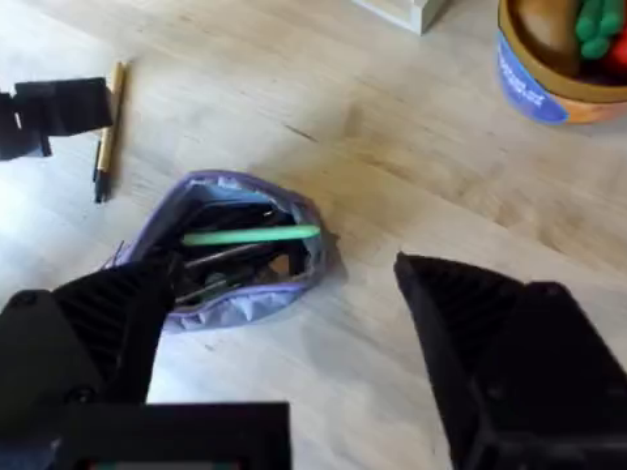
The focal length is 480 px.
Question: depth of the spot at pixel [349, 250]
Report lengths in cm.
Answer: 41.4 cm

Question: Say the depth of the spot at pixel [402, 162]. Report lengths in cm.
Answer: 41.4 cm

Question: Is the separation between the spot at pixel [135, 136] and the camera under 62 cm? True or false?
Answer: True

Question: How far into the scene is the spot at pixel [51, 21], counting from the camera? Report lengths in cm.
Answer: 50.7 cm

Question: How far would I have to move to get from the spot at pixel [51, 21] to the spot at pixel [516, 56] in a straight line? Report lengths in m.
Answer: 0.476 m

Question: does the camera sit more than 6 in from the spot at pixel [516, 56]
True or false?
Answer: True

